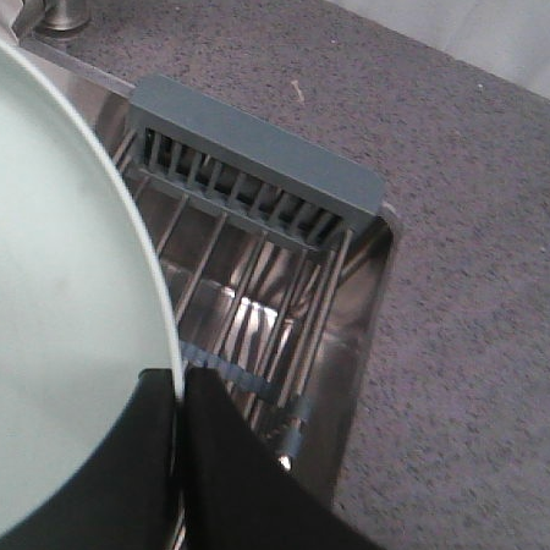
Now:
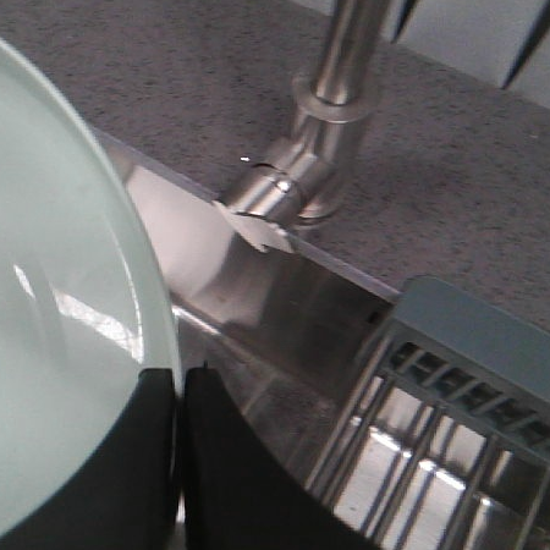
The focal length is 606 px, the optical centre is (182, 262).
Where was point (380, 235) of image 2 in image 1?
[119, 47]
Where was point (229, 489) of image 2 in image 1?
on the gripper
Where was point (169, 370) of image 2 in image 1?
on the gripper
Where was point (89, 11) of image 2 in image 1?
out of view
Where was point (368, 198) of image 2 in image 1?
[109, 21]
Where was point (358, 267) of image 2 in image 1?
[101, 68]
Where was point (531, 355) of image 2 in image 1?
[228, 123]
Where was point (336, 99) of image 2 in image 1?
out of view
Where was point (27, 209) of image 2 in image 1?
out of view
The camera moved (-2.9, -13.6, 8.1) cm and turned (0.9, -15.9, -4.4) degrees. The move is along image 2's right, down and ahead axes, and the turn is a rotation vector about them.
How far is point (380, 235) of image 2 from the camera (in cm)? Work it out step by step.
In image 1: (119, 47)
Lens distortion: small
Without the rotation = (119, 47) rotated by (-0.9, 15.9, 4.4) degrees = (305, 57)
Parallax in y = 57 - 235 = -178 px
Pixels from centre = 57 - 262 = -205 px
Depth = (focal length * move down - pixels from centre * move ahead) / parallax = (606 * (-13.6) - (-205) * 8.1) / (-178) = (-8241.6 - (-1660.5)) / (-178) = -6581.1 / (-178) = 37.0 cm
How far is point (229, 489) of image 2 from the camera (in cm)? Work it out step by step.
In image 1: it moves with the camera, so can't triangulate
Estimated depth: about 7.6 cm
